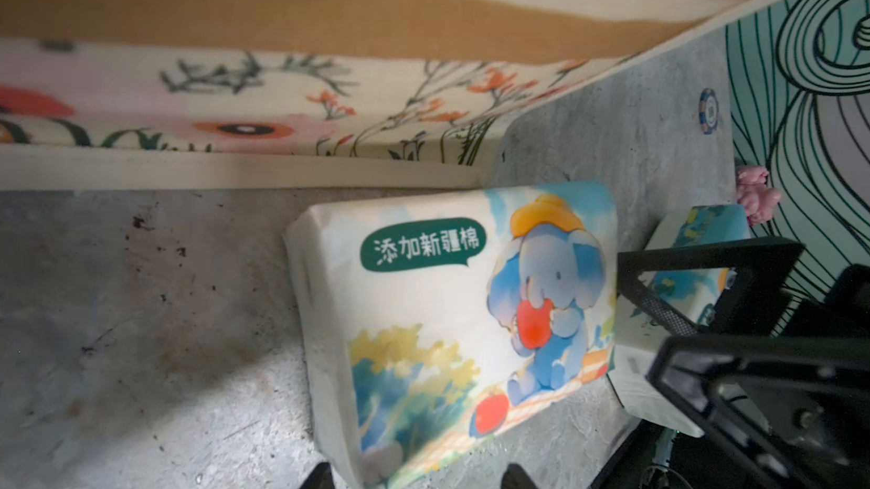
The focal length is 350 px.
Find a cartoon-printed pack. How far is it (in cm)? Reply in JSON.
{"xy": [457, 292], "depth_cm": 11.8}
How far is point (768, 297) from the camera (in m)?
0.17
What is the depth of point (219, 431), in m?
0.13
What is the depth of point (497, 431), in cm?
13.2
